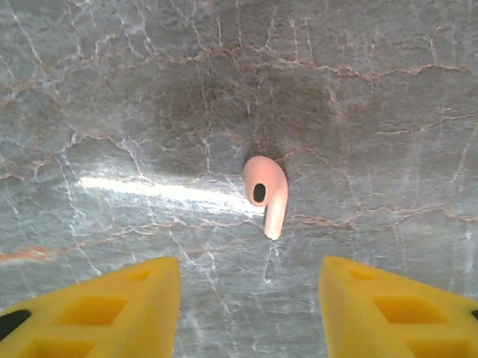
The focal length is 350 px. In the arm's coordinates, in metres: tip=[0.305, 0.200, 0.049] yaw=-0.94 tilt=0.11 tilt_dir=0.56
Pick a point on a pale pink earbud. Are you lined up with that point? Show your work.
Pale pink earbud: at (264, 176)
Going straight down, the gripper lands at: (249, 207)
Gap right in the picture ~ 0.005 m
Gap up in the picture ~ 0.019 m
Picture right, in the arm's axes = (cos(yaw), sin(yaw)) = (cos(-0.94), sin(-0.94)) = (0.590, -0.808)
Picture up, in the arm's axes = (-sin(yaw), cos(yaw)) = (0.808, 0.590)
Move = gap right * picture right + gap up * picture up = 0.005 * (0.590, -0.808) + 0.019 * (0.808, 0.590) = (0.018, 0.007) m
Target = tip + move = (0.305, 0.200) + (0.018, 0.007) = (0.323, 0.207) m
Length of the move = sqrt(0.018**2 + 0.007**2) = 0.019 m
Lined up (within 0.02 m)? 0.019 < 0.02, so yes
